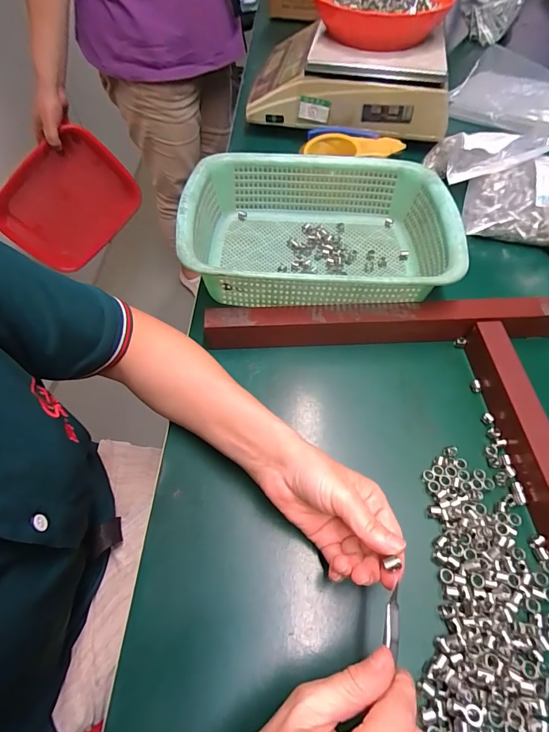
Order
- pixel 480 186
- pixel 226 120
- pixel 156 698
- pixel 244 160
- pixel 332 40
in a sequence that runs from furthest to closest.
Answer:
pixel 226 120 → pixel 332 40 → pixel 480 186 → pixel 244 160 → pixel 156 698

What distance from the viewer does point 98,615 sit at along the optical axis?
376mm

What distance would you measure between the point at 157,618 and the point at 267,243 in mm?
425

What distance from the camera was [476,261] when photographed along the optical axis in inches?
21.66

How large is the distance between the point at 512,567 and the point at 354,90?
0.66 meters

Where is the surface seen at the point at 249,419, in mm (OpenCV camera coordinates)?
(-20, 44, 308)

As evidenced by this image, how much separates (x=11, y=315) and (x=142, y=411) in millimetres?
346

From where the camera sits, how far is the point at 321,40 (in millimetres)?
625

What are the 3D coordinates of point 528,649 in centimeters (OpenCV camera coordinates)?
(17.8, 19.9, 25.6)

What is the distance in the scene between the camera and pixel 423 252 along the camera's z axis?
0.46 m

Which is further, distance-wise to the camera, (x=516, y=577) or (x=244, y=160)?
(x=244, y=160)

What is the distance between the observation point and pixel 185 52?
2.715 feet

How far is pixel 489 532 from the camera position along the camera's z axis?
299mm

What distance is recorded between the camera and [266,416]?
12.10 inches

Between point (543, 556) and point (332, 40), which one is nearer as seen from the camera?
point (543, 556)

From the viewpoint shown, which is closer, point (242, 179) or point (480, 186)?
point (242, 179)

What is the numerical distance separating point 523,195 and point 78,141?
89.6 cm

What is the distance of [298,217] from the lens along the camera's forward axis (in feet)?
1.74

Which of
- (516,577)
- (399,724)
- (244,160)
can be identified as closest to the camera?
(399,724)

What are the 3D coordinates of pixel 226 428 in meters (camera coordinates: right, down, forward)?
(-0.039, 0.052, 0.313)

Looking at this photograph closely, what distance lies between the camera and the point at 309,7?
0.94m

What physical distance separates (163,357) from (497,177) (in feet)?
1.74

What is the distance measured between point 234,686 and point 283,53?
2.956ft
